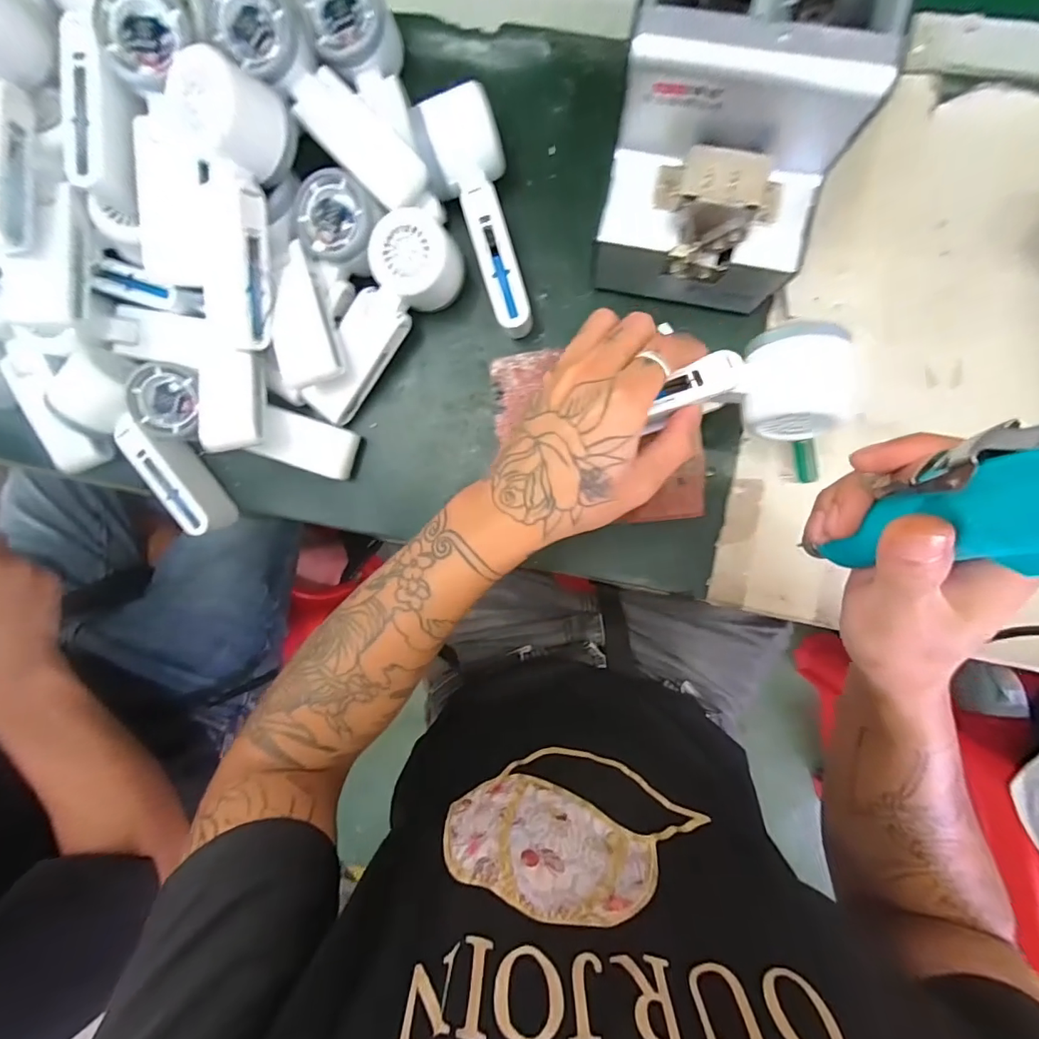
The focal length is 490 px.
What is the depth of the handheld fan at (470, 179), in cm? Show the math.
Opposite edges: (442, 91), (524, 336)
Physical size ≈ 19.2 cm
Apparent size = sqrt((524 - 442)^2 + (336 - 91)^2) = 258 px
Depth = focal length * physical size / apparent size = 490 * 19.2 / 258 = 36.5 cm
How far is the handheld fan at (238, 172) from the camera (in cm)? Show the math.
Opposite edges: (205, 43), (262, 350)
Physical size ≈ 21.3 cm
Apparent size = sqrt((262 - 205)^2 + (350 - 43)^2) = 312 px
Depth = focal length * physical size / apparent size = 490 * 21.3 / 312 = 33.5 cm
